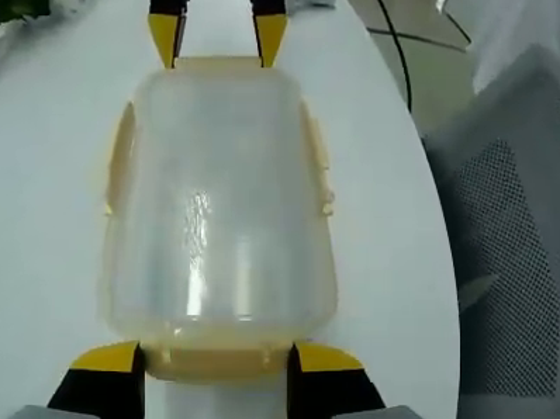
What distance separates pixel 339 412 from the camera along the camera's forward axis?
66 mm

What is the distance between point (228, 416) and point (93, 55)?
44.6 centimetres

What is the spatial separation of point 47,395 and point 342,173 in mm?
313

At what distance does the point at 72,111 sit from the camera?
26.6 centimetres

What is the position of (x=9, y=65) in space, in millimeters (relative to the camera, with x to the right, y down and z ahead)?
(-472, -267, 318)

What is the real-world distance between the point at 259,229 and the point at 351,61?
10.11 inches

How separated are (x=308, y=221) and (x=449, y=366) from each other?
16.9 centimetres

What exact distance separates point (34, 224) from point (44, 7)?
0.455 m

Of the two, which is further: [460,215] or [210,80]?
[460,215]

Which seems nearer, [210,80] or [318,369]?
[318,369]

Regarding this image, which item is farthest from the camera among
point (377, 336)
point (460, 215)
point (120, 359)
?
point (460, 215)

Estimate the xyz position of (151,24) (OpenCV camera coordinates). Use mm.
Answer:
(-81, -125, 157)

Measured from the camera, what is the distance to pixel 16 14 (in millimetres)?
311

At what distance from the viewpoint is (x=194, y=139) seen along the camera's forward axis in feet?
0.639

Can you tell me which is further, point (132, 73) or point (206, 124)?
point (132, 73)

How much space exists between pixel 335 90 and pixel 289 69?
0.057 m

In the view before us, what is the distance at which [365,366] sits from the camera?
0.187 metres

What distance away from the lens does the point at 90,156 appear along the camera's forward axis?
0.241 m

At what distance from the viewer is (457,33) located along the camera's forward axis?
183.2 cm

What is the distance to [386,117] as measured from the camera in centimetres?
28.4

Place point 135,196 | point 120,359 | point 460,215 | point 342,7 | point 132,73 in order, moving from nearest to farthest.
point 120,359 < point 135,196 < point 460,215 < point 132,73 < point 342,7

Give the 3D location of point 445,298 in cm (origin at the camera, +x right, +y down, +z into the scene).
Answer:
(13.9, 7.2, 21.1)

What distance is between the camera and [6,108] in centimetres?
27.0
